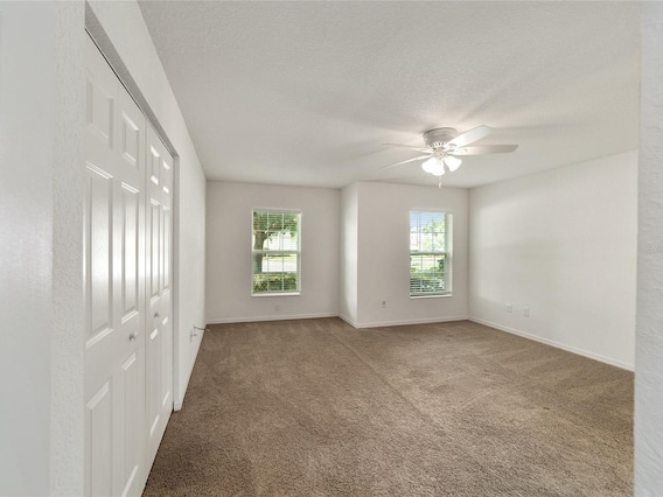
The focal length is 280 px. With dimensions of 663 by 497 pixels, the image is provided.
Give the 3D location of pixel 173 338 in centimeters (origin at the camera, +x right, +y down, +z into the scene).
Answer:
(-121, 69, 207)

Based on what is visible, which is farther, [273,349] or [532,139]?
[273,349]

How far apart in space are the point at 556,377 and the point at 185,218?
398 centimetres

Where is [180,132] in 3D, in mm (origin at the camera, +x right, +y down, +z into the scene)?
(-1229, -936, 2206)

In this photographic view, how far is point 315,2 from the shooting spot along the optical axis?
50.3 inches

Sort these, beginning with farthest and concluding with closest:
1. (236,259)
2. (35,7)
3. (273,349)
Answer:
(236,259)
(273,349)
(35,7)

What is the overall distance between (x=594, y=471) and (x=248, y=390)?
8.00 feet

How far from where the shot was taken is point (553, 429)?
2154mm

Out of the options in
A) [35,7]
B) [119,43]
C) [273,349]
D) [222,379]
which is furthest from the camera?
[273,349]

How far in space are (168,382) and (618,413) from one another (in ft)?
11.6

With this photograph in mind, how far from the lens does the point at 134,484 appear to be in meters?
1.31

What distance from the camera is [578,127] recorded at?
2.71 meters

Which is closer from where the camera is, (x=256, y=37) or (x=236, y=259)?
(x=256, y=37)

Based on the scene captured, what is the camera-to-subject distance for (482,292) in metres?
5.18

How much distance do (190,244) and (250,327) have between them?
2.17 m

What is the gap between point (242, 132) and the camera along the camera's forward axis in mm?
2652

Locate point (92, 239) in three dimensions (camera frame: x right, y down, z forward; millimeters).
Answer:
(-807, -29, 902)

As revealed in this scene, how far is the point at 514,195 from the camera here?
15.2ft

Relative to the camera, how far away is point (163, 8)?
4.17 ft

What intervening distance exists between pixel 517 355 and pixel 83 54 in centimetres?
458

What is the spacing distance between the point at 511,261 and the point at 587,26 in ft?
12.4

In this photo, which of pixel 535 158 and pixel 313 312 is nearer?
pixel 535 158

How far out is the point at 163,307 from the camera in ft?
6.04
